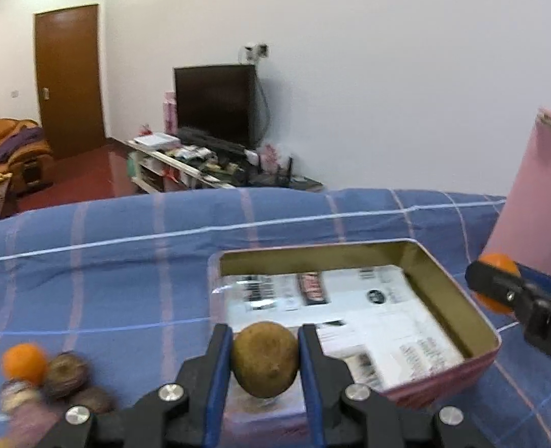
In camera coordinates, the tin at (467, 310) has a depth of 8.4 in.
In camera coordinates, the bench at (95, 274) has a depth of 10.2 in.
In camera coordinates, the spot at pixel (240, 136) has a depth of 62.1 in.
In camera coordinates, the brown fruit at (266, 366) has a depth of 4.0 in.
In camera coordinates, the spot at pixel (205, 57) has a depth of 71.3 in.
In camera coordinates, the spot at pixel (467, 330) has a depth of 8.4 in.
